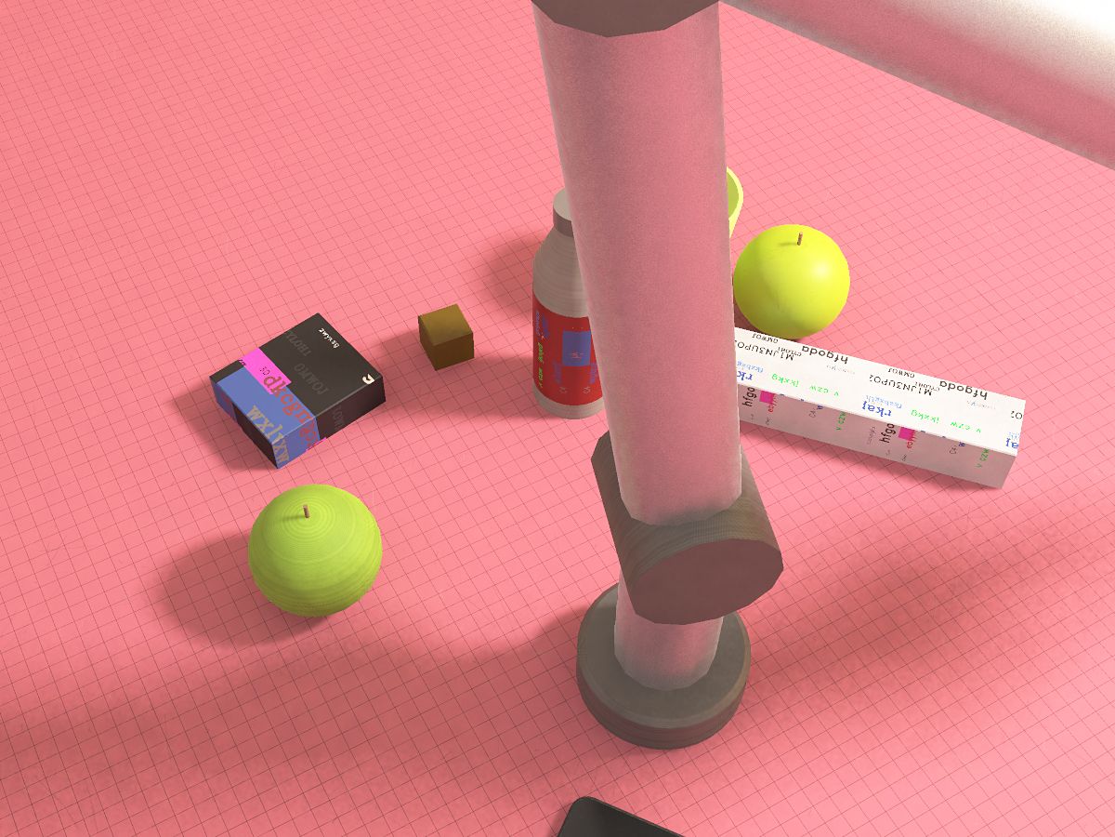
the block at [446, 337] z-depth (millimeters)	913
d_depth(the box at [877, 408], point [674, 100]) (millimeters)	444
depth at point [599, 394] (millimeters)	898
